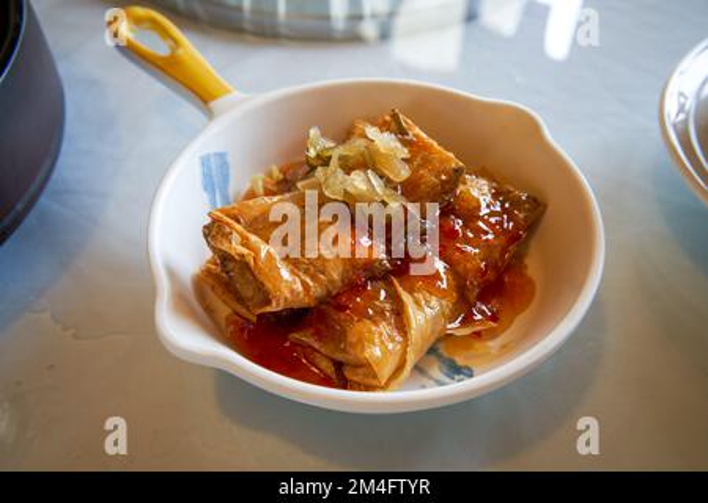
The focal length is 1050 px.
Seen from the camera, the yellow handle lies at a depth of 41.5 centimeters.
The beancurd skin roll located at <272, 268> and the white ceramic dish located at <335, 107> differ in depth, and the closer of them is the beancurd skin roll.
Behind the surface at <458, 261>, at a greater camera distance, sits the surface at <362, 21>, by 15.0 centimeters.
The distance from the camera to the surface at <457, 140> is 42.4 centimeters.
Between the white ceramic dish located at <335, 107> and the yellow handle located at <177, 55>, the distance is 6.6 centimeters.
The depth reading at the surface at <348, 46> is 52.9 centimeters.
